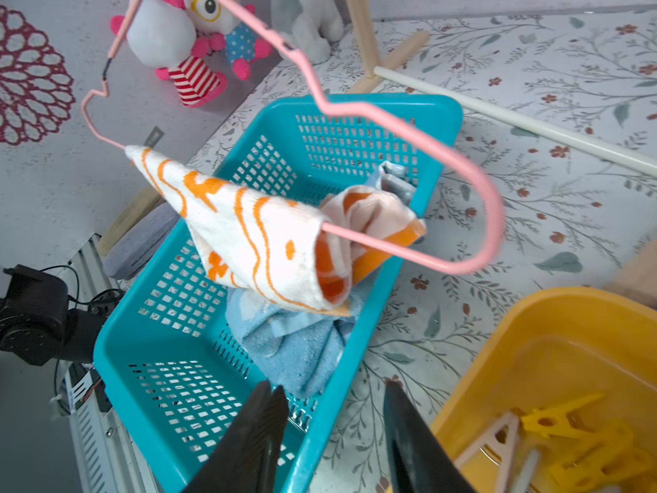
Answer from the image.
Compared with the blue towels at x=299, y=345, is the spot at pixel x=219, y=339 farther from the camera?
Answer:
Yes
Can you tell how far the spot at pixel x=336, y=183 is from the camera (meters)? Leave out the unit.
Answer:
0.404
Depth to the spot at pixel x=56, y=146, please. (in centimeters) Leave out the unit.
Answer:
52.9
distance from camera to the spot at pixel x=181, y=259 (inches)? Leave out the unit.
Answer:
12.8
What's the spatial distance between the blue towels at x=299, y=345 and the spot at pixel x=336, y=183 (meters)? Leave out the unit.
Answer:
0.227
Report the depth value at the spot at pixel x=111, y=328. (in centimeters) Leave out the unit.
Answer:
28.4
